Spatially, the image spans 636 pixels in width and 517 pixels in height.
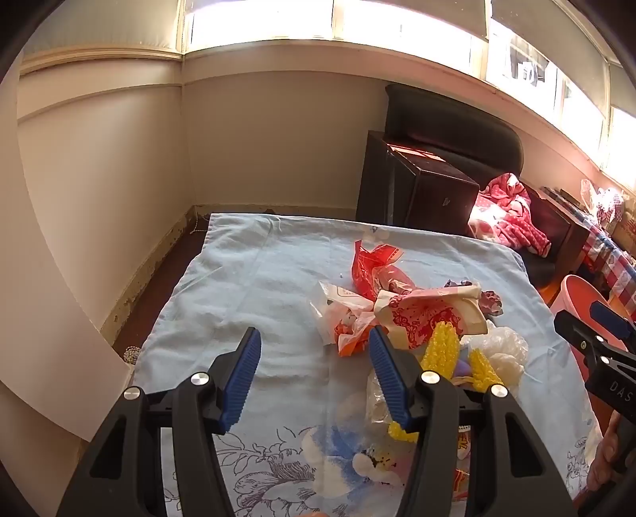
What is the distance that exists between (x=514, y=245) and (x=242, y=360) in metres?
0.898

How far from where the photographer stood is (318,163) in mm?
1175

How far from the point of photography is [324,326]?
0.214 metres

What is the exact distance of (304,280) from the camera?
0.286m

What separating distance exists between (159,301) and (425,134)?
4.361 feet

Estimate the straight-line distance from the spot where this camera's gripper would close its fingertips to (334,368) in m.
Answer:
0.090

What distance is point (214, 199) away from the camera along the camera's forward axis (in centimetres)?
130.5

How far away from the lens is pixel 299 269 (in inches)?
11.79

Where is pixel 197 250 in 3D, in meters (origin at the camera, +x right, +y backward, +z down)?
(-0.588, -1.121, -0.100)

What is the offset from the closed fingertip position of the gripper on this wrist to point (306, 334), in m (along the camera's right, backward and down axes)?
(-0.008, -0.098, 0.026)

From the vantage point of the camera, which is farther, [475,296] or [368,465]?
[475,296]

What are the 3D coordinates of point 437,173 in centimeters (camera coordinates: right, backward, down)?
(28.9, -49.8, -22.8)

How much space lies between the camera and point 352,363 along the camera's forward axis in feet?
0.677

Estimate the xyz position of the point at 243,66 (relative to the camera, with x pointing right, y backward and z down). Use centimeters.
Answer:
(-33.2, -80.3, -94.2)

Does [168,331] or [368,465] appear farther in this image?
[168,331]

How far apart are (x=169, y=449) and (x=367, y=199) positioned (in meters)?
1.105

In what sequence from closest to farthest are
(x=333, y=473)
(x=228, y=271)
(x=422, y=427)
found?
(x=422, y=427) < (x=333, y=473) < (x=228, y=271)

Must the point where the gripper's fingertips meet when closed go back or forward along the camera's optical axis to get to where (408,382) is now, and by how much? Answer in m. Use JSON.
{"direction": "back", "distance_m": 0.058}

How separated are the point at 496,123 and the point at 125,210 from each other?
174.8cm

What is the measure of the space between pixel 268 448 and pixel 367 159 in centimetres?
119.4

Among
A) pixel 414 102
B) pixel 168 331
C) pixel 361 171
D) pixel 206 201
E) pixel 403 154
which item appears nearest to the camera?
pixel 168 331

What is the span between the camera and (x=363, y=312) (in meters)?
0.198

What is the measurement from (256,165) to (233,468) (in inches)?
50.51

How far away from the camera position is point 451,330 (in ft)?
0.455

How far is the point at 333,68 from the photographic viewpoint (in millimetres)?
824

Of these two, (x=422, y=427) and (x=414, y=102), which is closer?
(x=422, y=427)

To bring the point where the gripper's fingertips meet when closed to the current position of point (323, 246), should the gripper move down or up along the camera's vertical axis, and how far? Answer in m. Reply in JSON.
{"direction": "up", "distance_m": 0.067}
